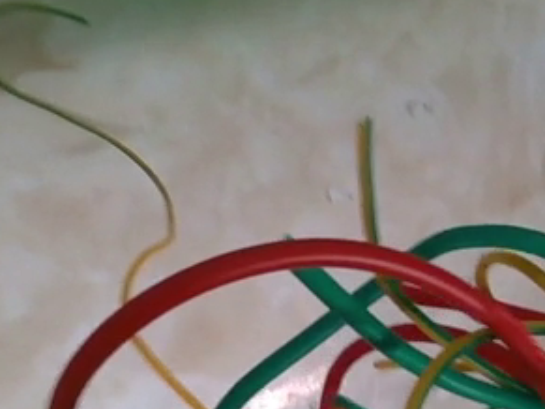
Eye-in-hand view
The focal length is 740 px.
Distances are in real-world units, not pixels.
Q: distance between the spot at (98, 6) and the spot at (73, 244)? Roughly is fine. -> I get 8 cm.
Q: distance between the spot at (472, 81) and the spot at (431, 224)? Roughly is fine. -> I get 6 cm.
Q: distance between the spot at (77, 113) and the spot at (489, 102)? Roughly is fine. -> I get 18 cm.
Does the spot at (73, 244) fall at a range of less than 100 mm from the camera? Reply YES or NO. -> NO
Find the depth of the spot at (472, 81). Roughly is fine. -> Looks like 31 cm.
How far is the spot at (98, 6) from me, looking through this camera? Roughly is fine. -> Depth: 24 cm.
